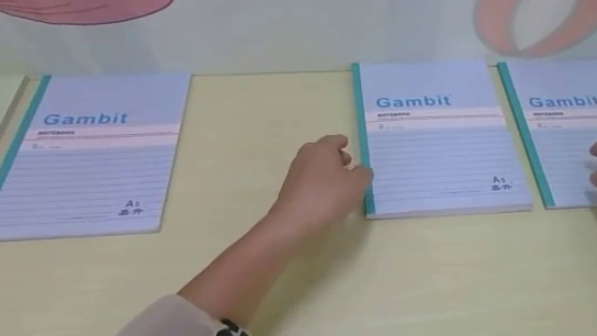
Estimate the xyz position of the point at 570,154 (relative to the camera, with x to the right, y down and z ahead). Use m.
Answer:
(0.255, -0.013, 0.499)

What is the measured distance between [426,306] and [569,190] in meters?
0.18

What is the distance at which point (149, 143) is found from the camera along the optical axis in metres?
0.56

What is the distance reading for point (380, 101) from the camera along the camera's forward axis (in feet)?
1.82

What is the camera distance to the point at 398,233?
1.532 feet

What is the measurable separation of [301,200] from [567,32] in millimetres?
377

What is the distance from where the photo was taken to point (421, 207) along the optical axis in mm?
472

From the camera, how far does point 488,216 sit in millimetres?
467

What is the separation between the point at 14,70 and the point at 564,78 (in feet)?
1.87

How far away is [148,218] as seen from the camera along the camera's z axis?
19.76 inches

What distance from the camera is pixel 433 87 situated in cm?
56.6

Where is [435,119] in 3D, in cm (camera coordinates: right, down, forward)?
(13.2, -5.2, 53.5)

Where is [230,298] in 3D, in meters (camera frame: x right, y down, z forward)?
(-0.038, 0.084, 0.349)

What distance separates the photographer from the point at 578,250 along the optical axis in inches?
17.10

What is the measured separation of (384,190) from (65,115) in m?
0.32

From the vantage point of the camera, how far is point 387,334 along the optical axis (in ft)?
1.35
